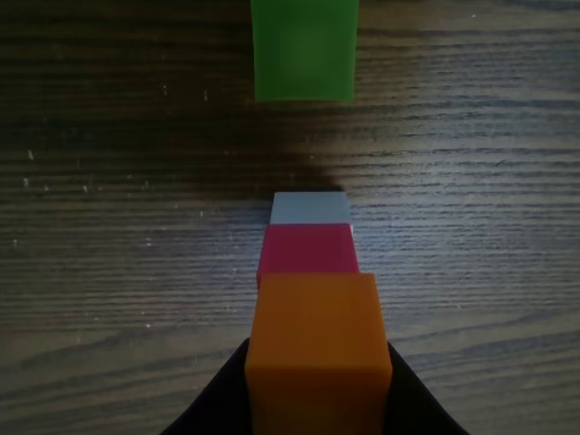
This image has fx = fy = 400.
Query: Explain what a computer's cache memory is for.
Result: Cache memory keeps frequently used data close to the processor so it can be reached more quickly.
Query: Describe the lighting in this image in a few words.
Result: Dim, with darker upper left
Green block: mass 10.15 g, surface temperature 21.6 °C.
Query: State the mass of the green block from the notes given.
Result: The green block has a mass of 10.15 g.
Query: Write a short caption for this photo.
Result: Colourful blocks on dark wood
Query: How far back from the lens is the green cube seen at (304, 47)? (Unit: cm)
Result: 9.6 centimeters.
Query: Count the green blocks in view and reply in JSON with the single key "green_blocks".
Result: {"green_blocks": 1}
